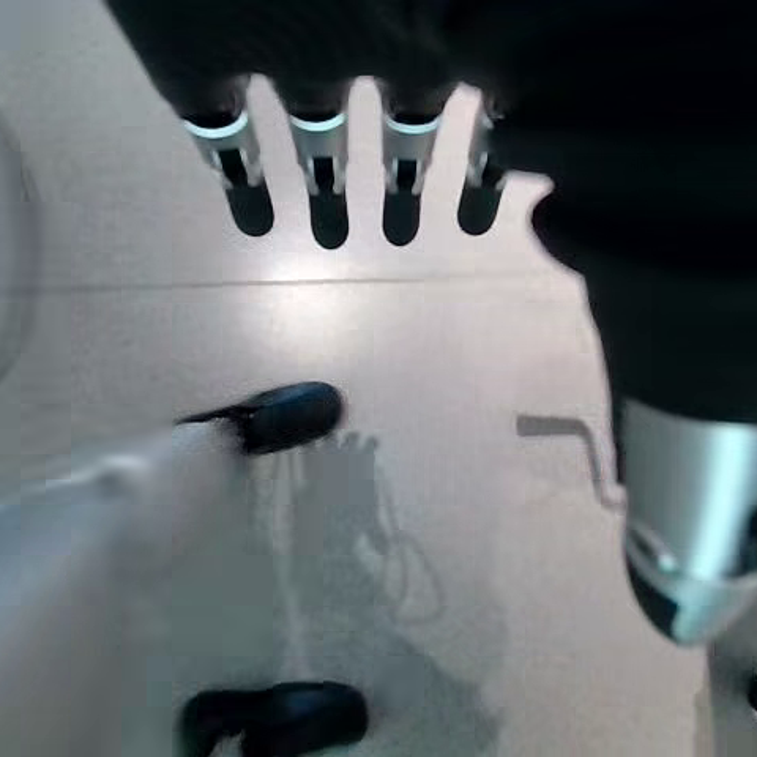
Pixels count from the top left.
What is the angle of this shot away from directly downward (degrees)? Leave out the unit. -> 7
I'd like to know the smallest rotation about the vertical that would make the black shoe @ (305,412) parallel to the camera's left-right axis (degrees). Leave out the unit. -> 14
